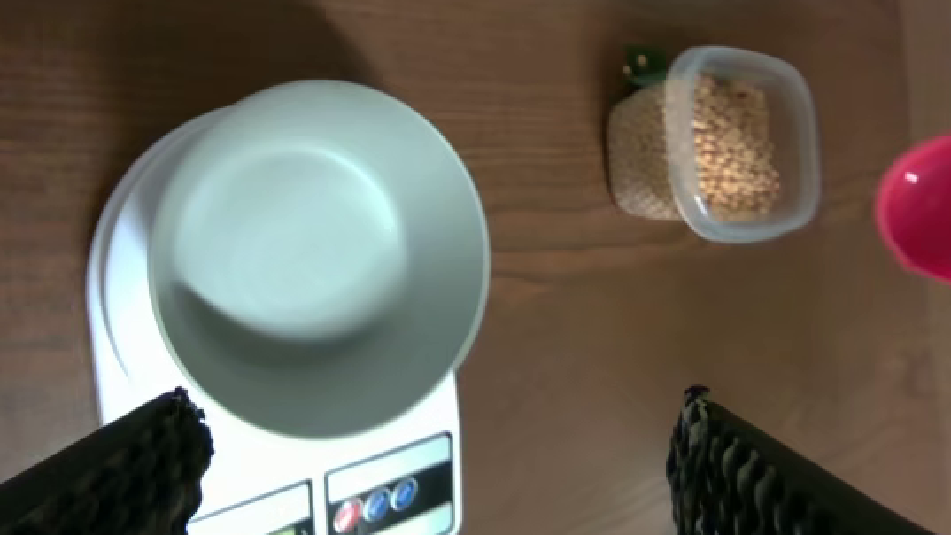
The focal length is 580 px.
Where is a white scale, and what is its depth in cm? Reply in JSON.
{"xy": [362, 491], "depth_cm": 26.1}
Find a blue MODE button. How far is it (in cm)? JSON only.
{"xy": [406, 491], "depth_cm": 27.5}
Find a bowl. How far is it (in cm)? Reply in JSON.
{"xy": [319, 252], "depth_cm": 23.3}
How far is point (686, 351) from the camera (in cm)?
43.6
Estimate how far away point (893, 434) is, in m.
0.654
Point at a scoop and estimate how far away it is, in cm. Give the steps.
Pixel: (941, 201)
Endpoints: (940, 137), (940, 279)
Span in the image = 279 - 137 = 142 px
Real span ≈ 6.1 cm
Depth = focal length · real span / span in the image = 580 · 6.1 / 142 = 24.9 cm
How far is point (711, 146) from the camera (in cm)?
36.5
